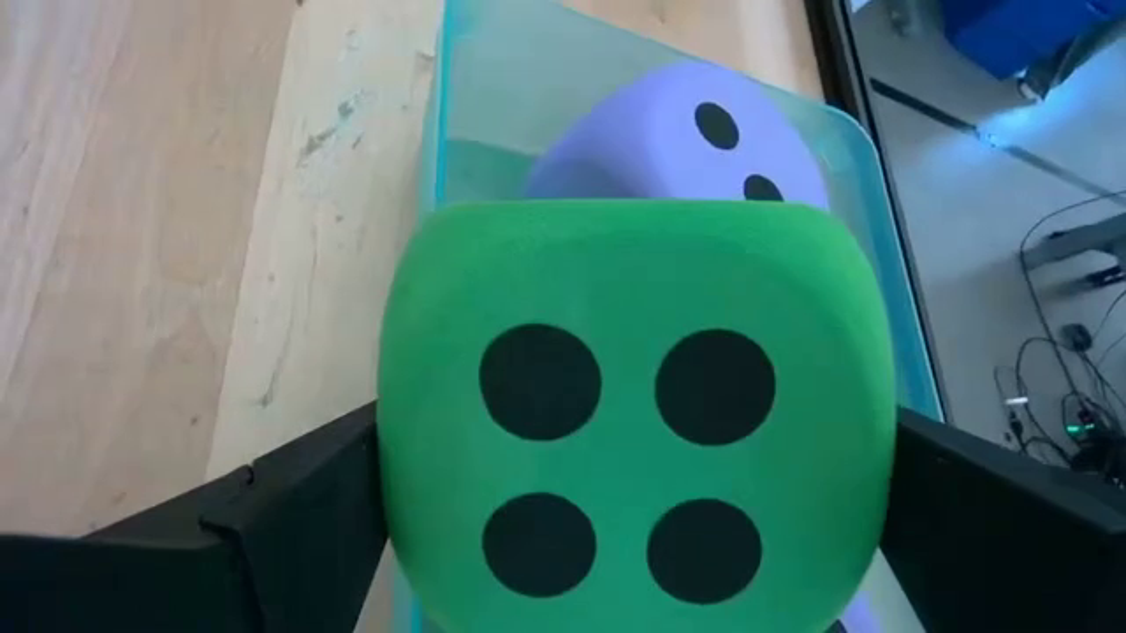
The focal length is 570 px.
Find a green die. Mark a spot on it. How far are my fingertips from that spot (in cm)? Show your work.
Where the fingertips would meet: at (620, 418), depth ≈ 10.9 cm
Green die: at (639, 380), depth ≈ 7.8 cm
Forward = object depth − fingertip depth = 7.8 − 10.9 = -3.1 cm
Right of the fingertips ≈ 0.0 cm
Down from the fingertips ≈ -1.0 cm
Straight-line distance = √(forward² + right² + down²) = √((-3.1)² + 0.0² + (-1.0)²) = 3.3 cm
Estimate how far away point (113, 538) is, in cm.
5.8
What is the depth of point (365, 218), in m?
0.18
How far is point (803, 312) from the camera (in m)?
0.08
